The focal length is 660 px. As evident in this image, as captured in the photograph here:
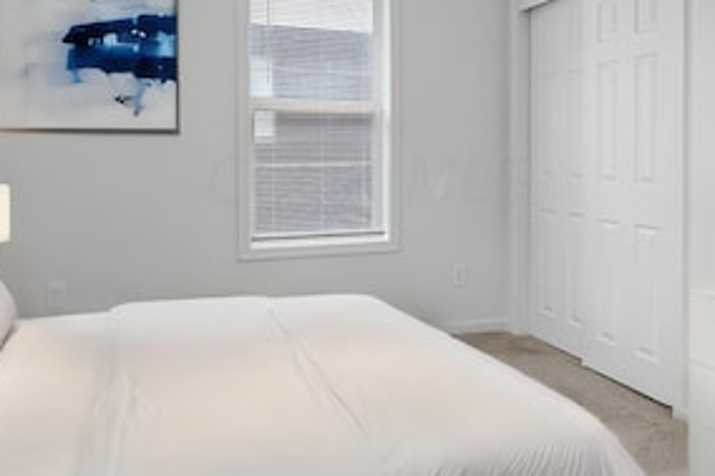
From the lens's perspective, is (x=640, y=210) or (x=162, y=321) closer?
(x=162, y=321)

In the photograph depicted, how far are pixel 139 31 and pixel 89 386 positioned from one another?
2312 mm

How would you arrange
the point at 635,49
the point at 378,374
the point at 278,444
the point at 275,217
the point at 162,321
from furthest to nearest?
the point at 275,217, the point at 635,49, the point at 162,321, the point at 378,374, the point at 278,444

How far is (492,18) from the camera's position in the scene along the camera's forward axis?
4.24 metres

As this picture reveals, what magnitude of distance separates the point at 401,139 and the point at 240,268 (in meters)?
1.26

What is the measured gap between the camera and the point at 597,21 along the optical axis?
138 inches

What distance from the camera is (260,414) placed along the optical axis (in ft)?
5.29

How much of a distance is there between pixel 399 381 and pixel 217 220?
2.25 m

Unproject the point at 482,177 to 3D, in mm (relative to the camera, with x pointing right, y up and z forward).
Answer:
(830, 417, 4346)

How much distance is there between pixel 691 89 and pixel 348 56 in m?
2.00

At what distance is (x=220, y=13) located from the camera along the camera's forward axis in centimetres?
367

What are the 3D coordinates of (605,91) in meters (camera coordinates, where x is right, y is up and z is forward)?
(1.34, 0.80, 3.49)

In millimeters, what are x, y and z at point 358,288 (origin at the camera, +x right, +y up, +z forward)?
(14, -293, 4161)

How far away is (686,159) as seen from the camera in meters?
2.98

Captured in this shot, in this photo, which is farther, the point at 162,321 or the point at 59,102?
the point at 59,102

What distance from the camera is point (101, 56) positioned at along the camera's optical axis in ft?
11.4

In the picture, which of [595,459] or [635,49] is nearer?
[595,459]

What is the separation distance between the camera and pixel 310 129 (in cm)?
404

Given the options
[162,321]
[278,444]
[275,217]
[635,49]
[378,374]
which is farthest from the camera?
[275,217]

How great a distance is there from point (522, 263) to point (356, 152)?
1.31m

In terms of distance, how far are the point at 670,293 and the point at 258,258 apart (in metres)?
2.20

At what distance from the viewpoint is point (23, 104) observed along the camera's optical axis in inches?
134

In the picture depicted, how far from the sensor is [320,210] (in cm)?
413
